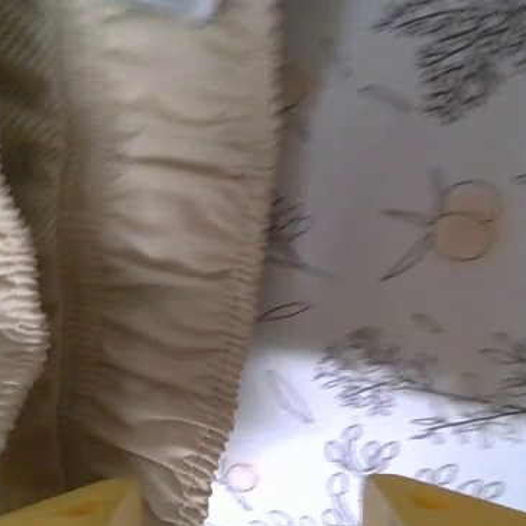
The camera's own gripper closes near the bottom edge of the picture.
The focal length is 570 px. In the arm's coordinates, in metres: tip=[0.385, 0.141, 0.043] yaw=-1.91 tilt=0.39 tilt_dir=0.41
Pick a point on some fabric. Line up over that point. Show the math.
Fabric: pixel (175, 101)
Where the gripper would land: (288, 432)
Offset right in the picture ~ -0.016 m
Offset up in the picture ~ 0.067 m
Picture right, in the arm's axes = (cos(yaw), sin(yaw)) = (cos(-1.91), sin(-1.91)) = (-0.333, -0.943)
Picture up, in the arm's axes = (-sin(yaw), cos(yaw)) = (0.943, -0.333)
Move = offset right * picture right + offset up * picture up = -0.016 * (-0.333, -0.943) + 0.067 * (0.943, -0.333) = (0.069, -0.007) m
Goal = tip + move = (0.385, 0.141) + (0.069, -0.007) = (0.454, 0.134) m
Distance to move = sqrt(0.069**2 + (-0.007)**2) = 0.069 m
Lined up before the move (within 0.02 m)? 0.069 >= 0.02, so no
